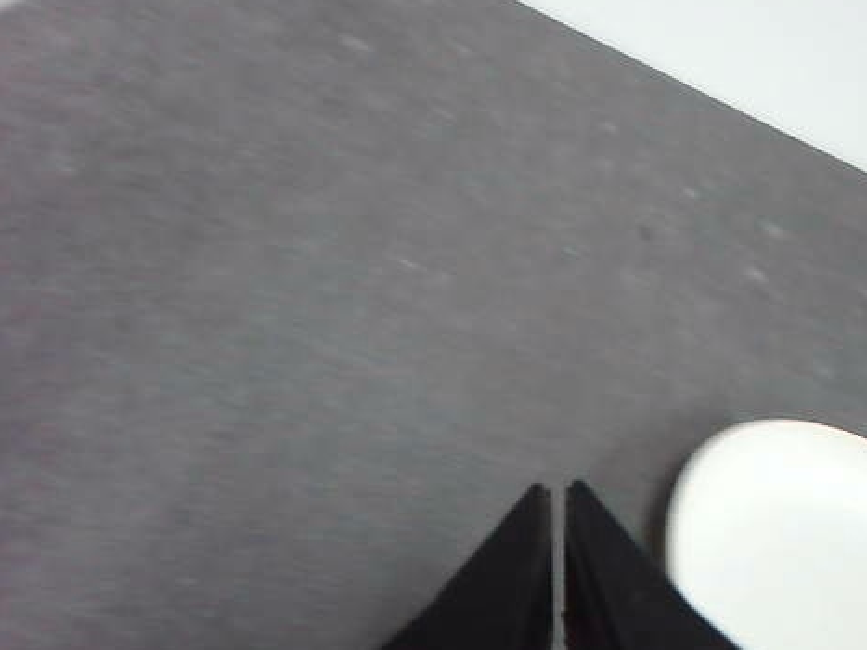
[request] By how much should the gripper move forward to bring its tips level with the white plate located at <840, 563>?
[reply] 7.4 inches
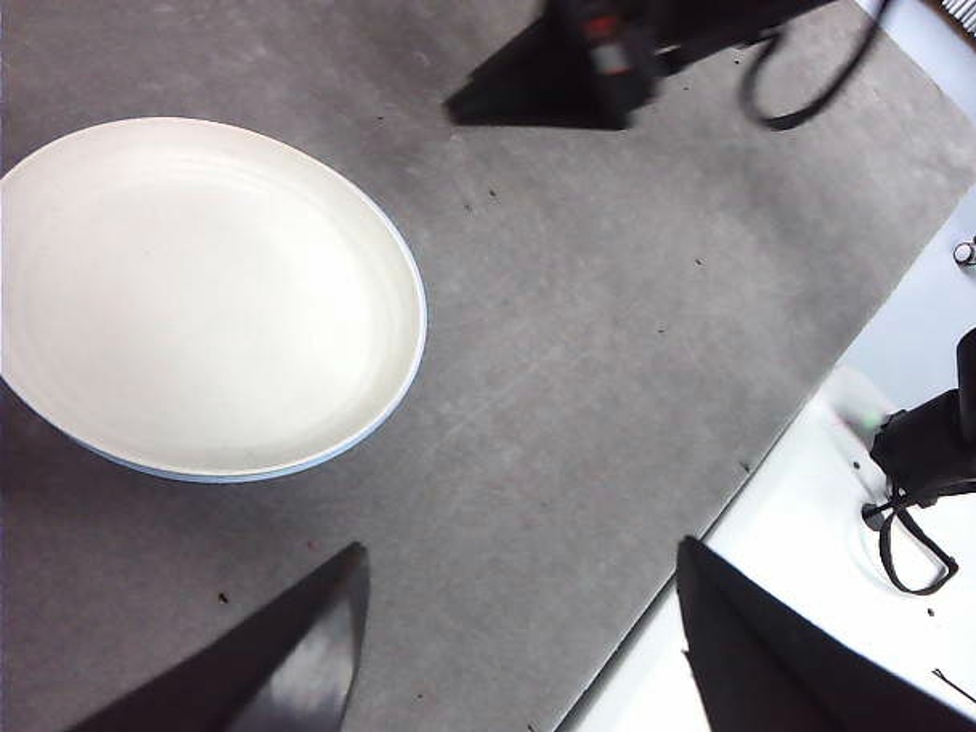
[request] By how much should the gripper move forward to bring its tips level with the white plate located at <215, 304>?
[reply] 8.9 inches
